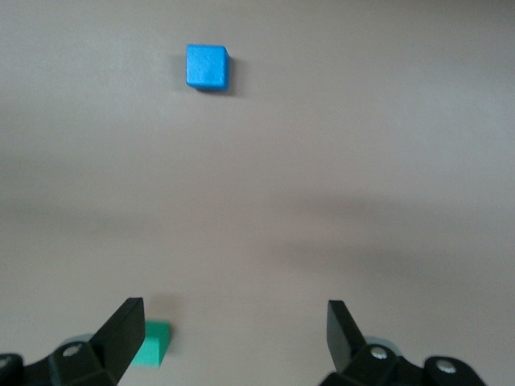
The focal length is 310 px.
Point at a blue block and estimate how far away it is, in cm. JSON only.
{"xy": [208, 62], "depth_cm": 39.0}
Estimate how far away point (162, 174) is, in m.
0.47
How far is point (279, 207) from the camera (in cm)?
47.7
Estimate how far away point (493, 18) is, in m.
0.42
